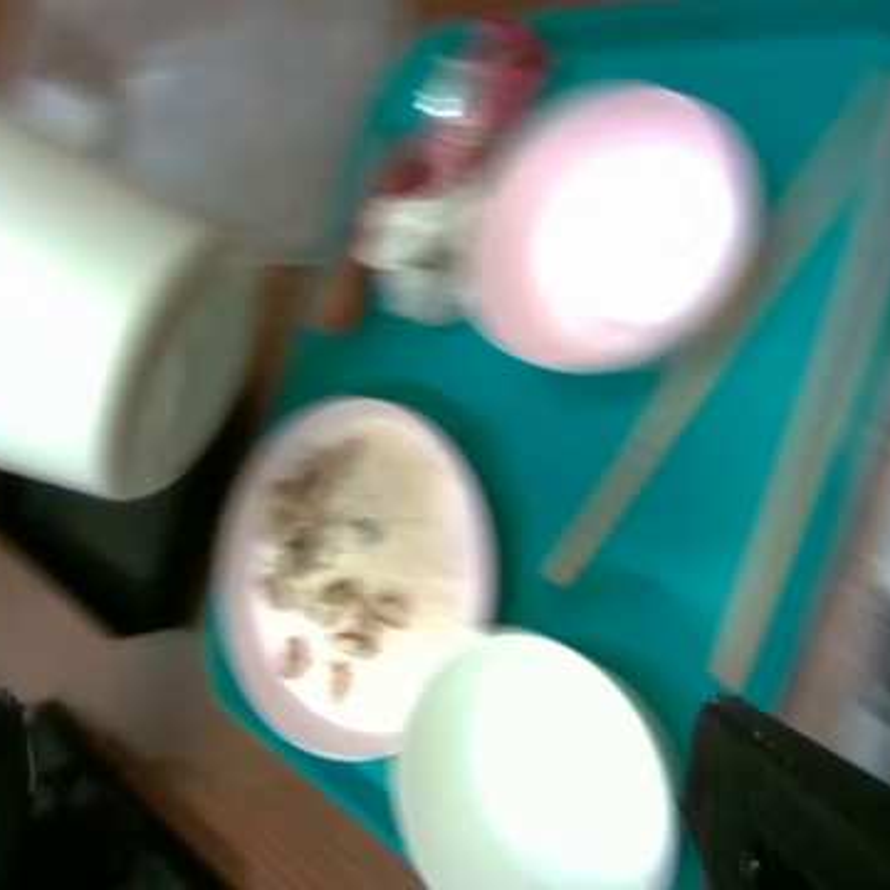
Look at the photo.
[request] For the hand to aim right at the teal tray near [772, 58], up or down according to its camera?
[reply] up
